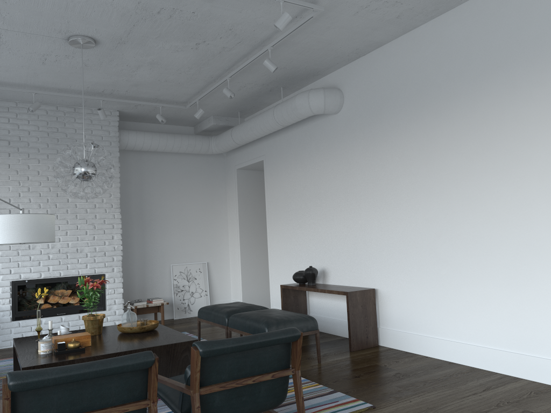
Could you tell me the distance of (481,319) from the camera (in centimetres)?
412

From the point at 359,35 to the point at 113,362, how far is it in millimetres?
3938

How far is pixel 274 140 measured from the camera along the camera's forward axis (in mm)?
7088

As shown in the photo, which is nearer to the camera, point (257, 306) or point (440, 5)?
point (440, 5)

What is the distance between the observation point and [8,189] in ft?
20.4

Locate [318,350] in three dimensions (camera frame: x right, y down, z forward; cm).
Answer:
(41, 138, 458)

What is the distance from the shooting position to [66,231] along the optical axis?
654 centimetres

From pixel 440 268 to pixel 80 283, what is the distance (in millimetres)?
3339

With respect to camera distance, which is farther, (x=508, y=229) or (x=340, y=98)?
(x=340, y=98)

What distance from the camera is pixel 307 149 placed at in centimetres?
635

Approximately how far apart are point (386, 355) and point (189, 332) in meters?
2.91

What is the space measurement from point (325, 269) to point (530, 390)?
9.36 ft

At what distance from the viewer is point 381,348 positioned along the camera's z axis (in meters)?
5.06

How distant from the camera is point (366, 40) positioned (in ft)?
16.3

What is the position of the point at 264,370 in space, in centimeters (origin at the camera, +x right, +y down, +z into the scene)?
(-6, 92, 268)

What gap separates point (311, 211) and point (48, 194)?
140 inches

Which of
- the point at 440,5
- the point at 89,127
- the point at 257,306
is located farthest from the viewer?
the point at 89,127

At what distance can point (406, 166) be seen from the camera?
4855 millimetres

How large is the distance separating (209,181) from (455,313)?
200 inches

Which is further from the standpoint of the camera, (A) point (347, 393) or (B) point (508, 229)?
(B) point (508, 229)

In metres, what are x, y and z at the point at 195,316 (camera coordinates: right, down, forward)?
(-1.33, 1.82, 7.88)

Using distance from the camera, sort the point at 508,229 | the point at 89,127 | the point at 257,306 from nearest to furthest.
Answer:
the point at 508,229
the point at 257,306
the point at 89,127

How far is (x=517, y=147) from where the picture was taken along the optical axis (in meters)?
3.84
